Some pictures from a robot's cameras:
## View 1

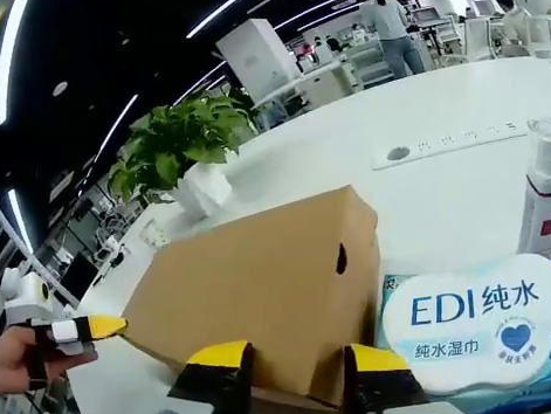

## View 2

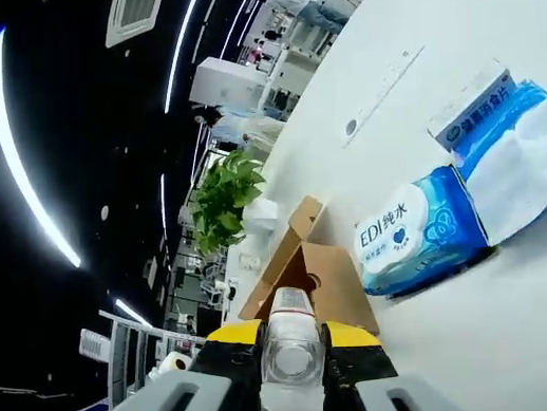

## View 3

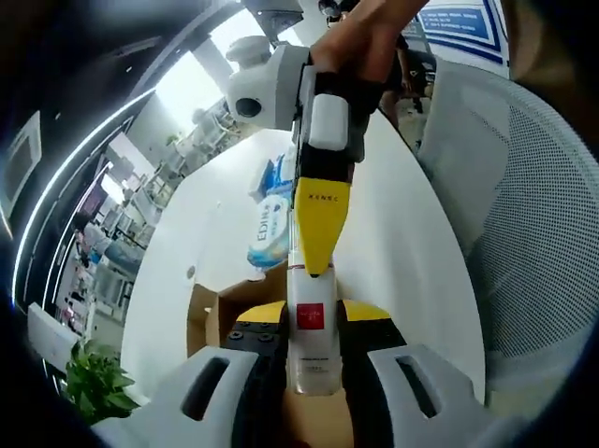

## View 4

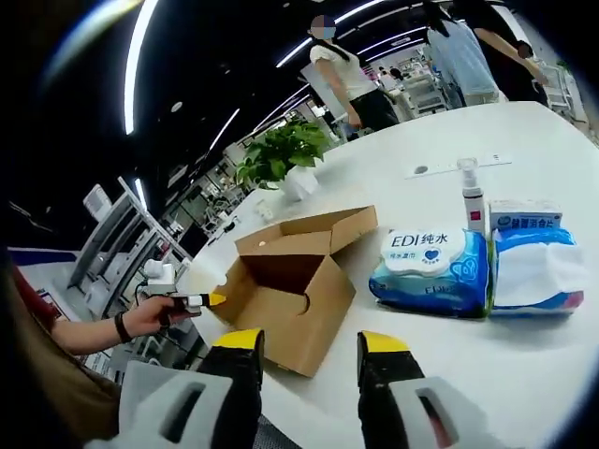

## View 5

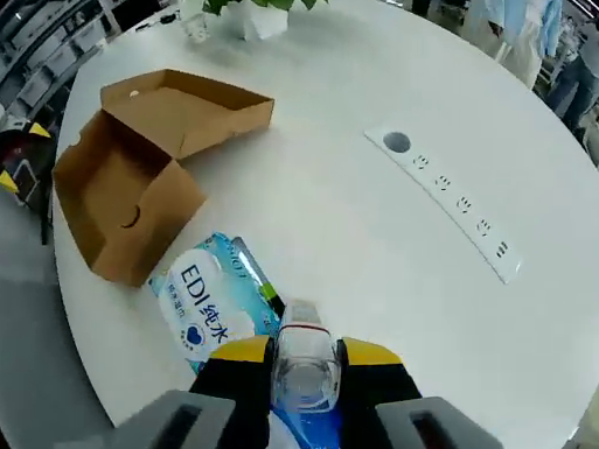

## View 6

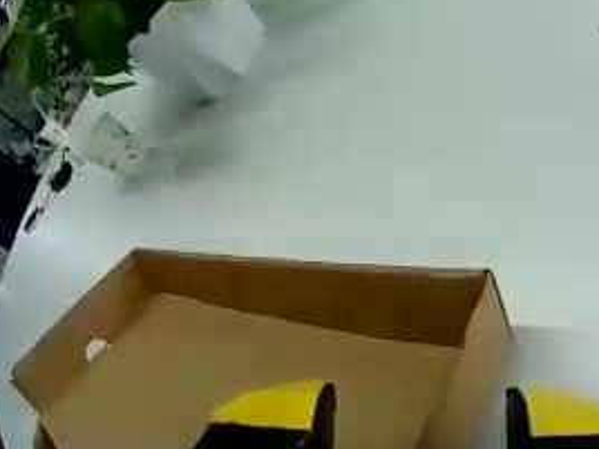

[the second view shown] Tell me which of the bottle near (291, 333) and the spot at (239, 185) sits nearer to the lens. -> The bottle near (291, 333) sits closer.
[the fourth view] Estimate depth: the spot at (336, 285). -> I'd estimate 26.0 centimetres.
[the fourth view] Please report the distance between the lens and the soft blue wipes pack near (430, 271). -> Estimated at 17.0 centimetres.
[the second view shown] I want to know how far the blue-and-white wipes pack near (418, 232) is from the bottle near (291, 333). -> Around 14.4 centimetres.
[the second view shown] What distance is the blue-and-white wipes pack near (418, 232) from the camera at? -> Approximately 16.4 centimetres.
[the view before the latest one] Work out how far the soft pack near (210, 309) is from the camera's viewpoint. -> 18.7 centimetres.
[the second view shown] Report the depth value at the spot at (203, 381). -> That's 5.2 centimetres.
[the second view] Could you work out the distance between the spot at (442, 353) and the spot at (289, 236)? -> I'd say 41.6 centimetres.
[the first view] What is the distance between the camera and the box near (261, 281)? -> That's 14.4 centimetres.
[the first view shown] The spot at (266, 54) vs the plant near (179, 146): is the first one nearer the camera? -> no
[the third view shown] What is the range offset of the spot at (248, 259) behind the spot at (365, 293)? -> It's 7.7 centimetres farther away.
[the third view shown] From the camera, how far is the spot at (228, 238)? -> 46.9 centimetres from the camera.
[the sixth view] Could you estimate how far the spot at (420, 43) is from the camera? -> It's roughly 32.4 centimetres from the lens.
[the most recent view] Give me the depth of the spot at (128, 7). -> About 39.7 centimetres from the camera.
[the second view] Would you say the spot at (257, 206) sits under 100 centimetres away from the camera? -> yes
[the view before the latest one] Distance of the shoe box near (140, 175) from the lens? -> Roughly 32.9 centimetres.
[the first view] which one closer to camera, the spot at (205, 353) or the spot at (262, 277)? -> The spot at (205, 353) is nearer.
